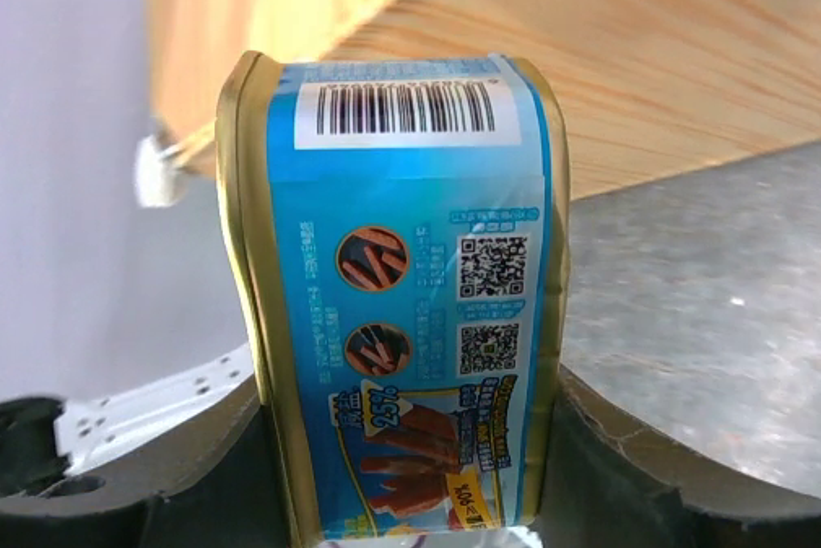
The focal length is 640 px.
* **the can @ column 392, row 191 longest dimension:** 3.5 inches
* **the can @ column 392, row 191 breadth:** 2.0 inches
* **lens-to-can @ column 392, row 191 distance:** 3.7 inches
